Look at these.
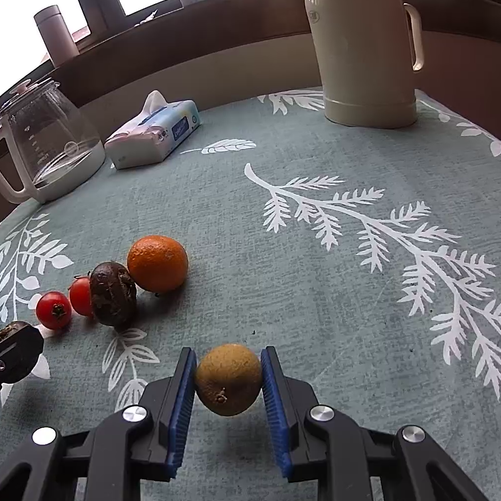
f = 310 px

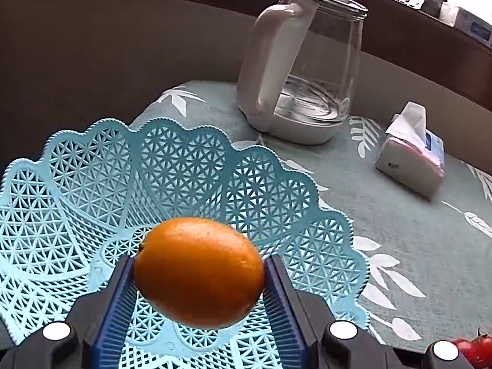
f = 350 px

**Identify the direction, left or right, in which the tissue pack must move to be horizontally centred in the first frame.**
right

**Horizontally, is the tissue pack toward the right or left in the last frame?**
right

